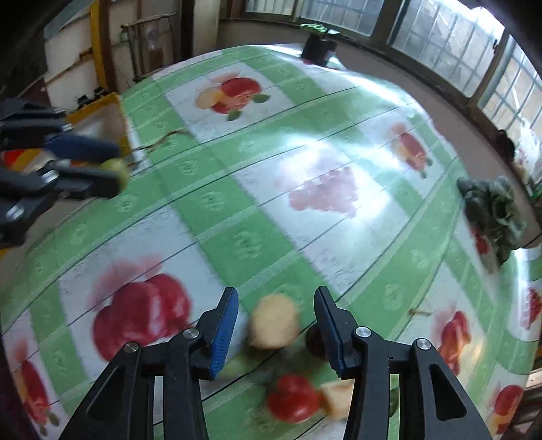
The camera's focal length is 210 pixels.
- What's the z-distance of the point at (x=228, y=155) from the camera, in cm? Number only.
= 19.2
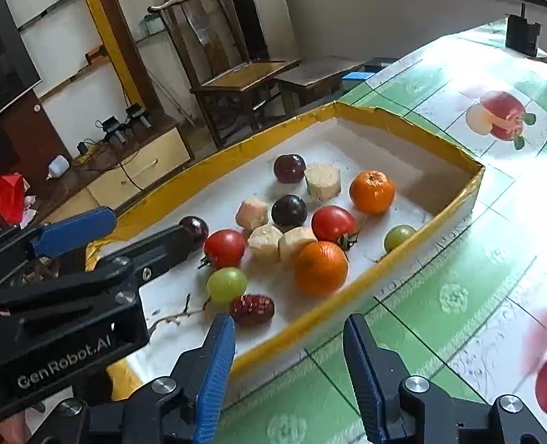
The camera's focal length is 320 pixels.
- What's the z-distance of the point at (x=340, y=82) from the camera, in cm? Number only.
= 129.8
